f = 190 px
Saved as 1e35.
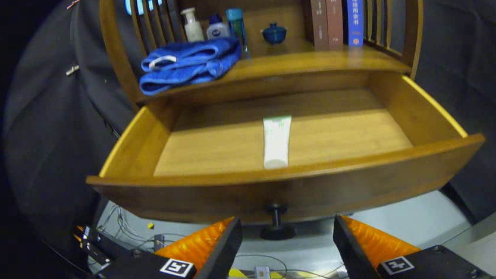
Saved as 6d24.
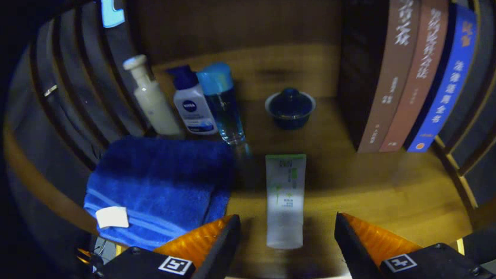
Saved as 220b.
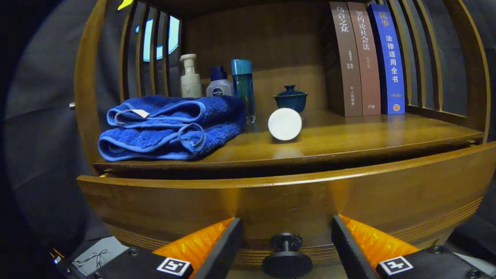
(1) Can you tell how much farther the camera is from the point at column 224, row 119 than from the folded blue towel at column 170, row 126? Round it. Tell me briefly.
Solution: About 6 cm further away.
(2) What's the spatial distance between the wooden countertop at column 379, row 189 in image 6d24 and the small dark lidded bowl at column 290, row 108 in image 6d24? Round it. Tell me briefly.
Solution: I get 16 cm.
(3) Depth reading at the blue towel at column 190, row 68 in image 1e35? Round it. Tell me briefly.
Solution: About 31 cm.
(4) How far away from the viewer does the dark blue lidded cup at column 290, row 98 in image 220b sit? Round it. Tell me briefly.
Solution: 36 cm.
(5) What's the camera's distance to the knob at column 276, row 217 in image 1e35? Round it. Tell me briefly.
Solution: Close to 17 cm.
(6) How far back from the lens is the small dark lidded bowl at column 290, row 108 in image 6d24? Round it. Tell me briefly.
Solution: Its depth is about 24 cm.
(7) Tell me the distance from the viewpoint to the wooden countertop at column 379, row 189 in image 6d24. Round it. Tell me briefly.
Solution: It's 17 cm away.
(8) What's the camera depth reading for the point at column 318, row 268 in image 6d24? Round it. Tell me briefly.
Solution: Somewhere near 13 cm.
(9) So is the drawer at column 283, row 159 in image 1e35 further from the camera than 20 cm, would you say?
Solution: yes
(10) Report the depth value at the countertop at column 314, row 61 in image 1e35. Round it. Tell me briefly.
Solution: Maybe 31 cm.
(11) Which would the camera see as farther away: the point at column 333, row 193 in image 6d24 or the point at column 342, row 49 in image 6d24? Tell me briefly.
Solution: The point at column 342, row 49 in image 6d24, I'd say.
